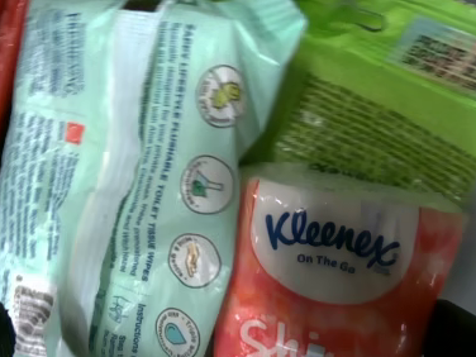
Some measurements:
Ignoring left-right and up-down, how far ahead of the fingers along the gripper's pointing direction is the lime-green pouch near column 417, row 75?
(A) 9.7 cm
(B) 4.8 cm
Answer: B
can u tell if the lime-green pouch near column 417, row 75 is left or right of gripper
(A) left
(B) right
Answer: B
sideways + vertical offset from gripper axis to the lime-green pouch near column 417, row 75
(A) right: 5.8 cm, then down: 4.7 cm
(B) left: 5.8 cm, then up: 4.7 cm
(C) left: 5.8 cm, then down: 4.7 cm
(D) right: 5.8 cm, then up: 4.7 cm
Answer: D
